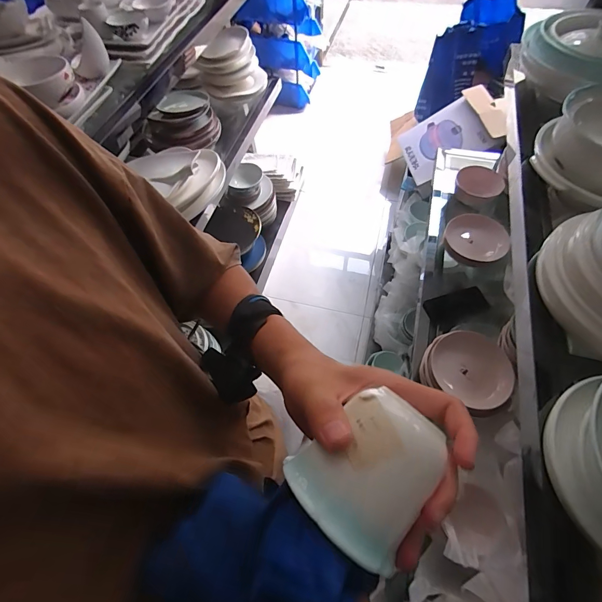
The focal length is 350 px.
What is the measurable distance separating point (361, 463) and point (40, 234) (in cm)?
22.5

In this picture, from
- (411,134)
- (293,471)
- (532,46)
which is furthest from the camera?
(411,134)

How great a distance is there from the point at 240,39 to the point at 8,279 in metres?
1.591

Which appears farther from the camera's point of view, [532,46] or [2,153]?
[532,46]

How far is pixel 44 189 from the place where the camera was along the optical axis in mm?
213

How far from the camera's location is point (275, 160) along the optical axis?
1833 millimetres

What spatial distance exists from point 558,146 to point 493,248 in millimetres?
372

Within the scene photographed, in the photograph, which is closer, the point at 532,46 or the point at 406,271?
the point at 532,46

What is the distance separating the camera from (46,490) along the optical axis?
172mm

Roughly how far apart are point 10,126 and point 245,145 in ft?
4.851

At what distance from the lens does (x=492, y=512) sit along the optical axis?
63.2 centimetres

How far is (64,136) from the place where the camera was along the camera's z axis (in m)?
0.225

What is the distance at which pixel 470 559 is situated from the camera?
593 mm

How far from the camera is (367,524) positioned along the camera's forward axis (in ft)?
0.578

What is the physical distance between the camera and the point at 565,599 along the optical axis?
2.445 feet

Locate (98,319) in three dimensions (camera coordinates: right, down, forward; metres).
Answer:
(-0.130, 0.012, 0.224)

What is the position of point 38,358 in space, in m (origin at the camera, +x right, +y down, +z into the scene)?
(-0.144, 0.031, 0.190)

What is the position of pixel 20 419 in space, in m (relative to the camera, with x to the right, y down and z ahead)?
(-0.139, 0.059, 0.172)

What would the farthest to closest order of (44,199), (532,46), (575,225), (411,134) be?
1. (411,134)
2. (532,46)
3. (575,225)
4. (44,199)

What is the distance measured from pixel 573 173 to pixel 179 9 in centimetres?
119.1

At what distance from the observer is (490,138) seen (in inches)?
52.74

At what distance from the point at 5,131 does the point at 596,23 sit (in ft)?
3.960
